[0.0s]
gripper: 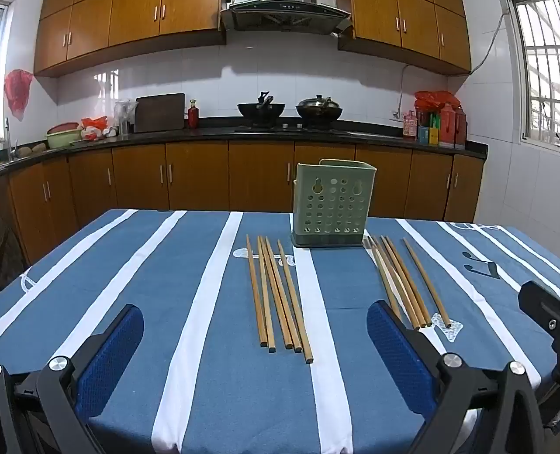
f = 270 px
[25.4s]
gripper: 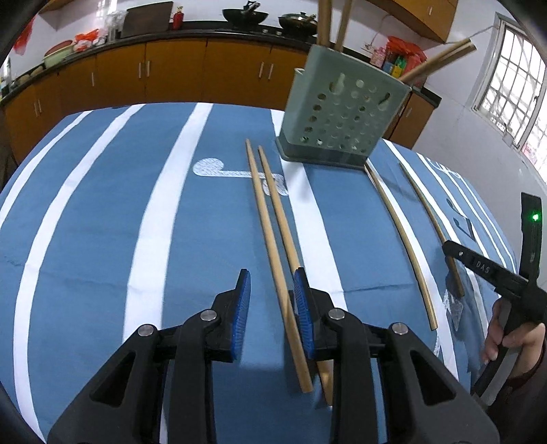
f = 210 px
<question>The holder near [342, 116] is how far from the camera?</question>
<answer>Estimated at 21 cm.</answer>
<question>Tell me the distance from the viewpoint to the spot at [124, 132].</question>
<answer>Close to 22 cm.</answer>
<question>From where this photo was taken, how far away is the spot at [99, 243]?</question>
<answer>13 cm or so.</answer>
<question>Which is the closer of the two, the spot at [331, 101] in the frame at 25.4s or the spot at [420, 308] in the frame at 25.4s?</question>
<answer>Should be the spot at [420, 308] in the frame at 25.4s.</answer>
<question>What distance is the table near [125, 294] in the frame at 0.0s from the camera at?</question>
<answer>Somewhere near 30 cm.</answer>
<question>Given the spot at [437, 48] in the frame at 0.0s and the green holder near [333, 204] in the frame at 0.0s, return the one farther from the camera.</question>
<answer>The spot at [437, 48] in the frame at 0.0s is deeper.</answer>
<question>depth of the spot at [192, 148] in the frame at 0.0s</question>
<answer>Looks like 145 cm.</answer>
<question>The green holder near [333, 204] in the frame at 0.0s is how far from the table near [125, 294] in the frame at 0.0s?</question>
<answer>That's roughly 34 cm.</answer>
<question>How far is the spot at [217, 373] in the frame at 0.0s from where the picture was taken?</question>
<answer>The camera is 21 cm from the spot at [217, 373] in the frame at 0.0s.</answer>
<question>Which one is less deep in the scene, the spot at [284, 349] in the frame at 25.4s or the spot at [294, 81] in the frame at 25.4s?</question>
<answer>Looks like the spot at [284, 349] in the frame at 25.4s.</answer>
